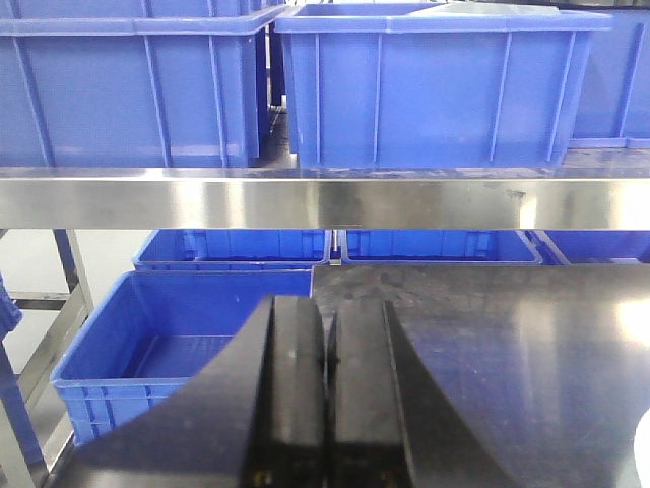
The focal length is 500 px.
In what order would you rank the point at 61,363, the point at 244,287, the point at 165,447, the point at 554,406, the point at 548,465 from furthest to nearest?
the point at 244,287, the point at 61,363, the point at 554,406, the point at 548,465, the point at 165,447

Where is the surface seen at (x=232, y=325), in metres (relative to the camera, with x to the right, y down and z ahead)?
(-0.184, 0.240, 1.146)

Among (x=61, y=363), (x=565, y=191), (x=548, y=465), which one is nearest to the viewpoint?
(x=548, y=465)

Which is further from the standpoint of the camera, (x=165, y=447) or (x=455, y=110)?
(x=455, y=110)

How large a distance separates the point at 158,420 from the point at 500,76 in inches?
22.31

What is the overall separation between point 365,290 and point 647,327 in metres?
0.264

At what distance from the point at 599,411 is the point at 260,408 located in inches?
15.60

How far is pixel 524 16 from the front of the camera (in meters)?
0.515

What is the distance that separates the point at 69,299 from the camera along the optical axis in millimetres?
1480

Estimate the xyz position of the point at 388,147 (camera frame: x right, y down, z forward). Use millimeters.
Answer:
(89, -86, 590)

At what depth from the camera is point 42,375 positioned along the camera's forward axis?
135.4 centimetres

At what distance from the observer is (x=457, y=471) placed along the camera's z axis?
0.065 m

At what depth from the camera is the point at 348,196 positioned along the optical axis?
54.1 centimetres

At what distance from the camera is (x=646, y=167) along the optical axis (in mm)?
586

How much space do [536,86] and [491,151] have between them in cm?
8.4

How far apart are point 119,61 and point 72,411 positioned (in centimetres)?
56.9

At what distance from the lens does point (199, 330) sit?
1153 millimetres

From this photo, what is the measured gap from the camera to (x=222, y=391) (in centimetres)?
7.9

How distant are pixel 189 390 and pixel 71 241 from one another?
152.4 centimetres

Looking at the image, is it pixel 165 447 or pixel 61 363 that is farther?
pixel 61 363

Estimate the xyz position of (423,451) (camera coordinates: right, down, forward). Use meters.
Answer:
(0.015, 0.031, 0.068)

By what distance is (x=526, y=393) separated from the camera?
0.399 meters

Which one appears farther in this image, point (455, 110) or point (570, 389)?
point (455, 110)
